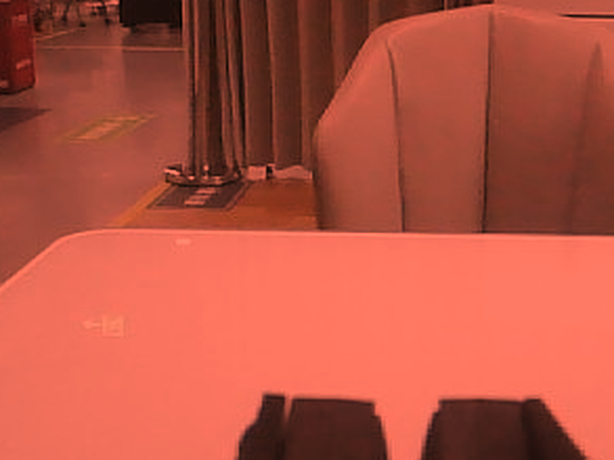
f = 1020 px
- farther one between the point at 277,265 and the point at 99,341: The point at 277,265
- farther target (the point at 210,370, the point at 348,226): The point at 348,226
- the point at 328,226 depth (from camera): 52.4 inches
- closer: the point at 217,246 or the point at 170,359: The point at 170,359
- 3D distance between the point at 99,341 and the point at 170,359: 2.4 inches
